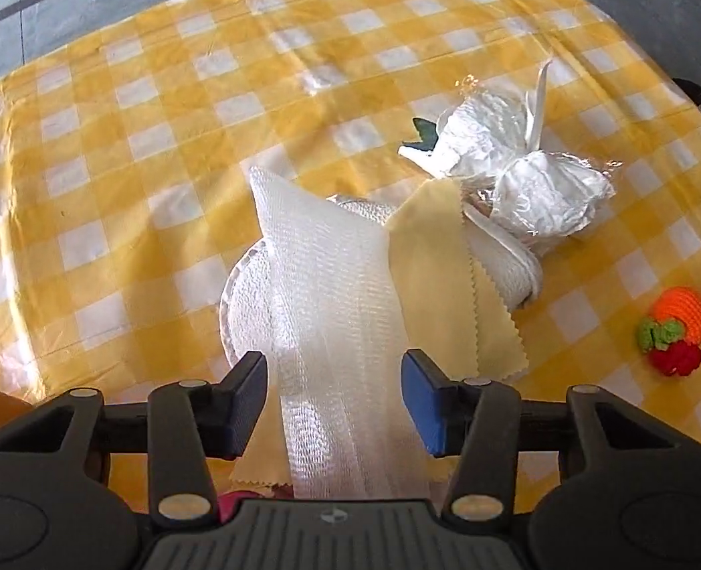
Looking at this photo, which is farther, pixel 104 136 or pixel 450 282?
pixel 104 136

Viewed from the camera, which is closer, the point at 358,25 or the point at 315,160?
the point at 315,160

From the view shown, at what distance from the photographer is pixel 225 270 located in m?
0.277

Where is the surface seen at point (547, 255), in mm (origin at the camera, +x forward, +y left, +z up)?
(296, -123, 17)

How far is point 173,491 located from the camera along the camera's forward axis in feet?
0.208

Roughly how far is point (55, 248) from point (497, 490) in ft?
0.962

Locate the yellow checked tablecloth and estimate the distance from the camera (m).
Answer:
(130,131), 0.308 m

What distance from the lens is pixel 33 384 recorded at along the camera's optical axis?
238 millimetres

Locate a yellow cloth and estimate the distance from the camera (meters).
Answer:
[438, 278], 0.236 meters

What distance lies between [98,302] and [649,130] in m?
0.422

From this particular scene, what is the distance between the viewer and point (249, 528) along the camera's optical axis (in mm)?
57

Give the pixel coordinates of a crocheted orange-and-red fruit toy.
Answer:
[671, 325]

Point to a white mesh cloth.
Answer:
(331, 290)

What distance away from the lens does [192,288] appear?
0.271m

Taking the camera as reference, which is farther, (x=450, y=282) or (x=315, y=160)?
(x=315, y=160)

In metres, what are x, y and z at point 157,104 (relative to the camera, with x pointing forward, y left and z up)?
(0.319, 0.137, 0.126)

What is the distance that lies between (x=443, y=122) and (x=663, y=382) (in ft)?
0.705

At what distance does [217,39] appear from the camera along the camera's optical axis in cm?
34.9

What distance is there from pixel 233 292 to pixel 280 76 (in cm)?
17.0

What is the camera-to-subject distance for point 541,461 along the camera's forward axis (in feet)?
0.814

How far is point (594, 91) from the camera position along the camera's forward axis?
0.355 meters
